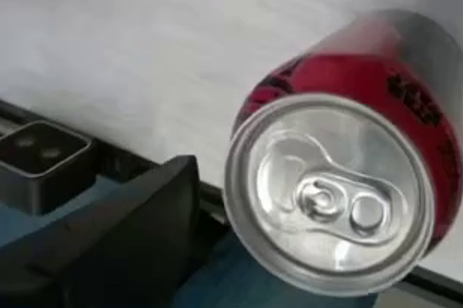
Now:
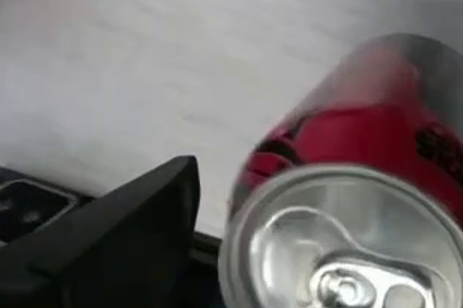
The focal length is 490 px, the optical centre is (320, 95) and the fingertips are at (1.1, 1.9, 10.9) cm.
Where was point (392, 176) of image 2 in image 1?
[365, 106]
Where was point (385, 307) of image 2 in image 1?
[352, 215]
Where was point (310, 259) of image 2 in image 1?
[295, 172]
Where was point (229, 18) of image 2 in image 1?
out of view
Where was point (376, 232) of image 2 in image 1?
[350, 152]
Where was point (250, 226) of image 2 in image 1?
[248, 140]
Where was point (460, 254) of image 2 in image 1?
[416, 176]
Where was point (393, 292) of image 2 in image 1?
[359, 203]
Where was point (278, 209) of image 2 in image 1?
[273, 129]
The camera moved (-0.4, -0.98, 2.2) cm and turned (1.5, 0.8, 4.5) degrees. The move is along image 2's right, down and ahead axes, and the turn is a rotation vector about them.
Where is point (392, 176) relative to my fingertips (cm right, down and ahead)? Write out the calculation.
In image 1: (365, 106)
Lens distortion: small
With the camera's turn undone = (365, 106) rotated by (-1.5, -0.8, -4.5) degrees = (359, 116)
Parallax in y = 116 - 176 = -60 px
Pixels from centre = 116 - 95 = 21 px
Depth = (focal length * move down - pixels from centre * move ahead) / parallax = (490 * (-0.98) - 21 * 2.2) / (-60) = (-480.2 - 46.2) / (-60) = -526.4 / (-60) = 8.8 cm
Right of the camera = (x - centre x) * depth / focal length = (392 - 320) * 8.8 / 490 = 1.3 cm
Down from the camera = (y - centre y) * depth / focal length = (176 - 95) * 8.8 / 490 = 1.5 cm
From the fingertips = (right, down, depth) - fingertips = (1.3, 1.5, 8.8) - (1.1, 1.9, 10.9) = (0.2, -0.4, -2.1) cm
Is that point where the fingertips would close? maybe
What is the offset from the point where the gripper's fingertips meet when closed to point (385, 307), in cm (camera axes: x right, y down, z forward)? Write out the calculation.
In image 1: (352, 215)
Lens distortion: small
With the camera's turn undone = (352, 215) rotated by (-1.5, -0.8, -4.5) degrees = (355, 226)
Parallax in y = 226 - 307 = -81 px
Pixels from centre = 226 - 95 = 131 px
Depth = (focal length * move down - pixels from centre * move ahead) / parallax = (490 * (-0.98) - 131 * 2.2) / (-81) = (-480.2 - 288.2) / (-81) = -768.4 / (-81) = 9.5 cm
Right of the camera = (x - centre x) * depth / focal length = (385 - 320) * 9.5 / 490 = 1.3 cm
Down from the camera = (y - centre y) * depth / focal length = (307 - 95) * 9.5 / 490 = 4.1 cm
From the fingertips = (right, down, depth) - fingertips = (1.3, 4.1, 9.5) - (1.1, 1.9, 10.9) = (0.2, 2.2, -1.4) cm
Is that point where the fingertips would close? maybe
